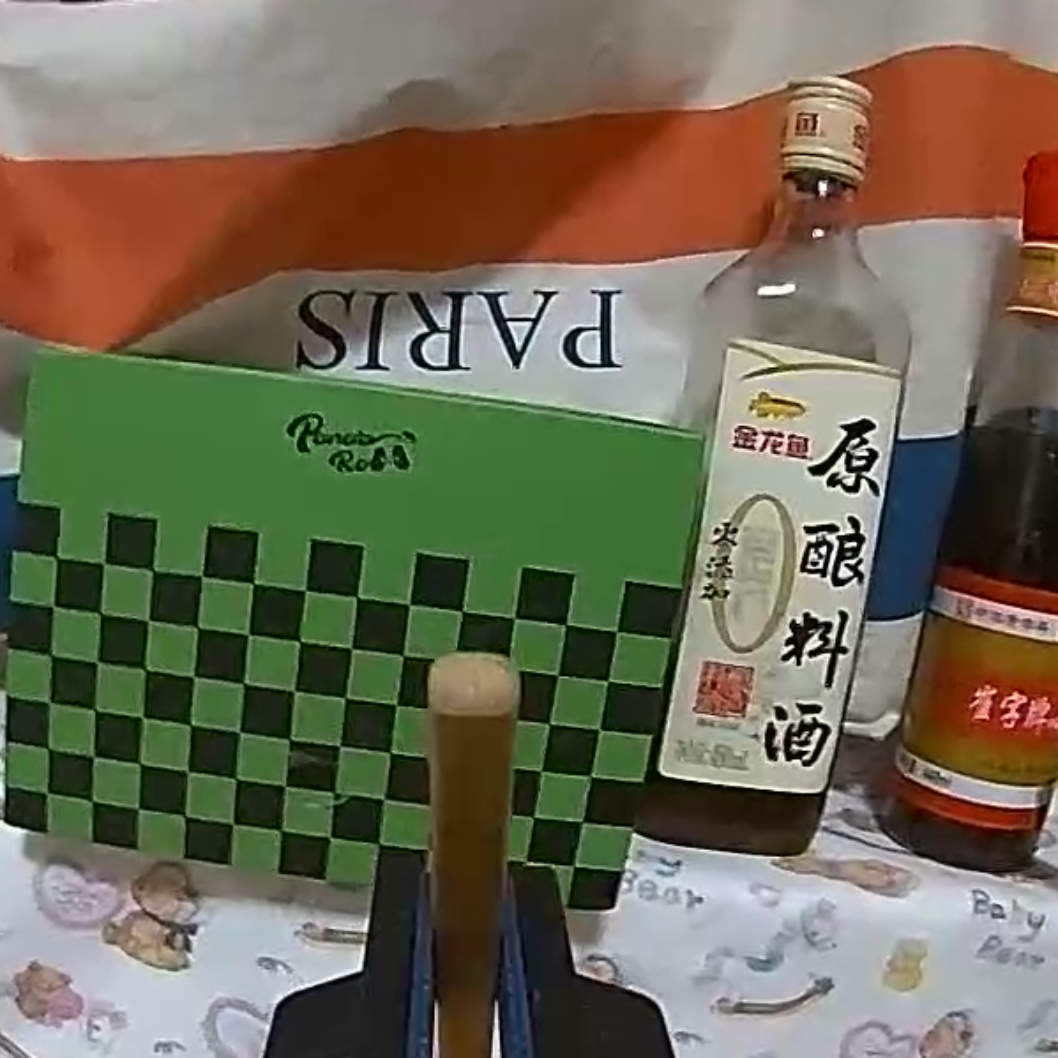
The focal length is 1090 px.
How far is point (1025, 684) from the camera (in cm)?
33.3
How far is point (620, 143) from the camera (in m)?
0.382
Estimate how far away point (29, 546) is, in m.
0.268
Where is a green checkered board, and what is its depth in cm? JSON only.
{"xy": [235, 619], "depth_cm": 27.3}
